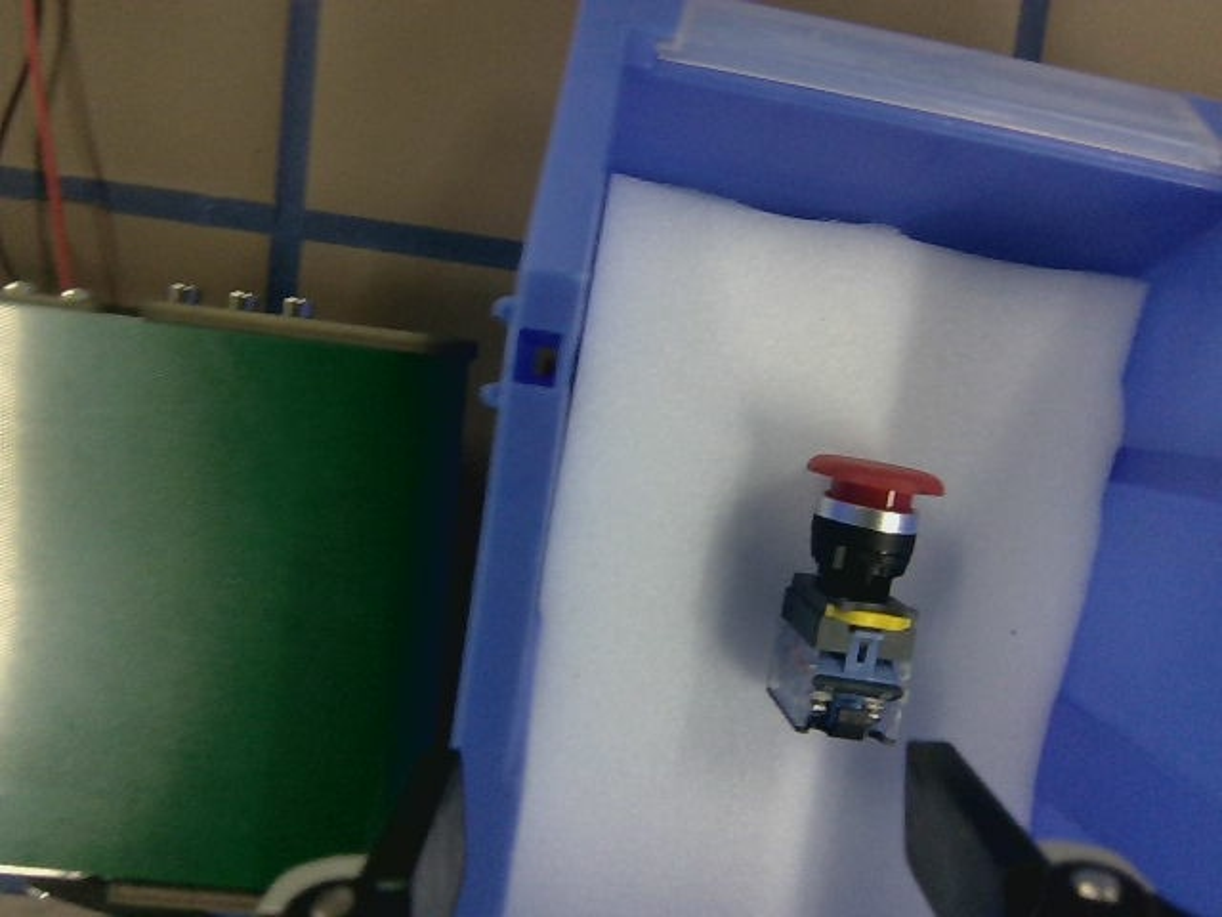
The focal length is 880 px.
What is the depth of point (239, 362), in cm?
21.8
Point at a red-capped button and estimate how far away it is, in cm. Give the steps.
Location: (863, 482)
Edge pixels: (812, 471), (922, 494)
Size in pixels = √((922 - 812)² + (494 - 471)²) = 112 px
True size ≈ 3.2 cm
Depth = focal length × true size / size in pixels = 880 × 3.2 / 112 = 25.1 cm
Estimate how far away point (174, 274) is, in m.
0.284
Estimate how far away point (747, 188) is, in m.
0.273
